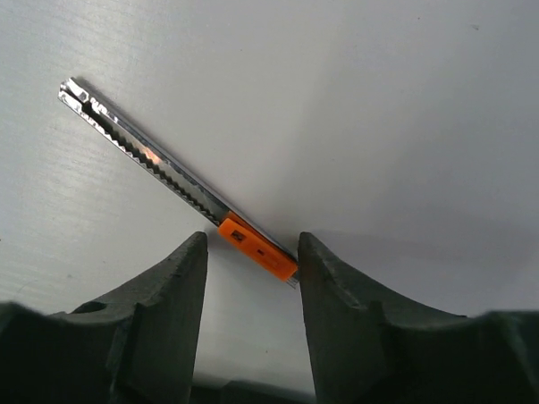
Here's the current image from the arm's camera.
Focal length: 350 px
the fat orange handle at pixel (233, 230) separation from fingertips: 10 millimeters
